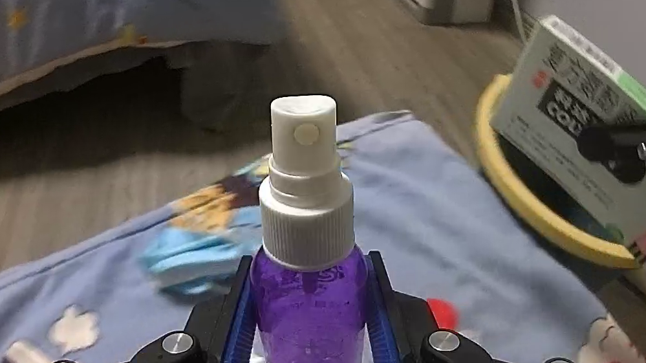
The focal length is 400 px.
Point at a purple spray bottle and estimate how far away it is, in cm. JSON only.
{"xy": [307, 268], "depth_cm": 9.5}
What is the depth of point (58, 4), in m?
0.535
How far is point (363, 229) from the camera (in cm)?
31.2
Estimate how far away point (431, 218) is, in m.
0.312
